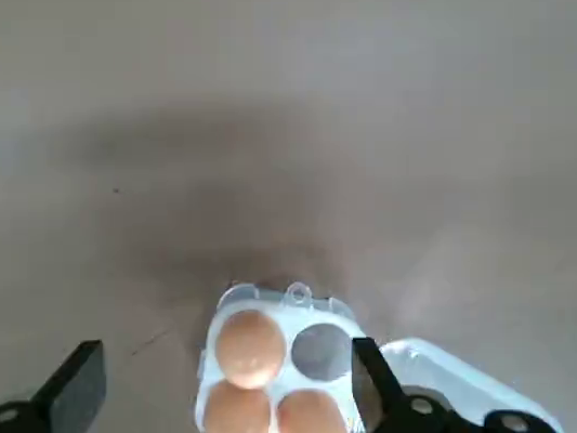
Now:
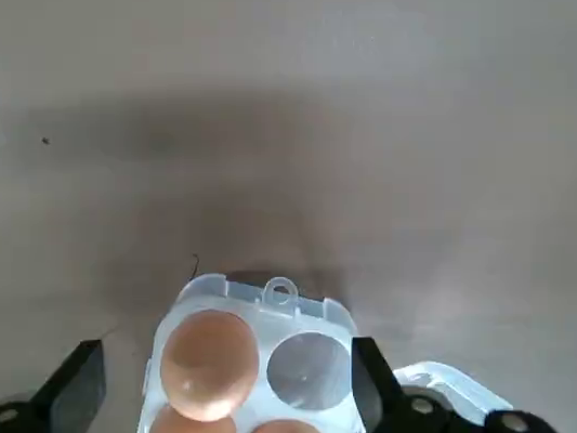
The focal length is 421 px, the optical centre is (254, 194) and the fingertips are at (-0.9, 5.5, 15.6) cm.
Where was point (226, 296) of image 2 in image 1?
[258, 299]
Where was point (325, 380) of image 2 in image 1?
[333, 357]
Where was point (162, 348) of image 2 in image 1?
[215, 339]
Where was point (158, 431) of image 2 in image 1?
[212, 404]
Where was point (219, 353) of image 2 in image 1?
[255, 341]
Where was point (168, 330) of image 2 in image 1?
[218, 326]
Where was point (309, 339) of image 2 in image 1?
[320, 328]
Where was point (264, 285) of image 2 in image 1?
[286, 290]
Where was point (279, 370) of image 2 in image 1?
[300, 351]
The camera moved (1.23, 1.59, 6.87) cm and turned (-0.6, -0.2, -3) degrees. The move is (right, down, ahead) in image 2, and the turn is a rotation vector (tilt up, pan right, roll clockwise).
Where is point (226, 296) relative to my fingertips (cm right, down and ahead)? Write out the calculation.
Match in image 1: (258, 299)
Lens distortion: small
With the camera's turn undone = (258, 299) rotated by (0.6, 0.2, 3) degrees = (254, 294)
Shift in x = 254 − 226 = 28 px
Pixels from centre = 254 − 254 = 0 px
Depth = (focal length × move right − pixels from centre × move ahead) ÷ shift = (421 × 1.23 − 0 × 6.87) ÷ 28 = (517.83 − 0) ÷ 28 = 517.83 ÷ 28 = 18.5 cm
Right of the camera = (x − centre x) × depth ÷ focal length = (226 − 254) × 18.5 ÷ 421 = -1.2 cm
Down from the camera = (y − centre y) × depth ÷ focal length = (296 − 194) × 18.5 ÷ 421 = 4.5 cm
Offset = (right, down, depth) − fingertips = (-1.2, 4.5, 18.5) − (-0.9, 5.5, 15.6) = (-0.3, -1.0, 2.9) cm
Between the fingers? no
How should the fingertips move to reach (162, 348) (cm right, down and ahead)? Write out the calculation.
Match in image 1: (215, 339)
Lens distortion: small
With the camera's turn undone = (215, 339) rotated by (0.6, 0.2, 3) degrees = (209, 332)
Shift in x = 209 − 162 = 47 px
Pixels from centre = 209 − 254 = -45 px
Depth = (focal length × move right − pixels from centre × move ahead) ÷ shift = (421 × 1.23 − (-45) × 6.87) ÷ 47 = (517.83 − (-309.15)) ÷ 47 = 826.98 ÷ 47 = 17.6 cm
Right of the camera = (x − centre x) × depth ÷ focal length = (162 − 254) × 17.6 ÷ 421 = -3.8 cm
Down from the camera = (y − centre y) × depth ÷ focal length = (348 − 194) × 17.6 ÷ 421 = 6.4 cm
Offset = (right, down, depth) − fingertips = (-3.8, 6.4, 17.6) − (-0.9, 5.5, 15.6) = (-2.9, 0.9, 2.0) cm
Between the fingers? no
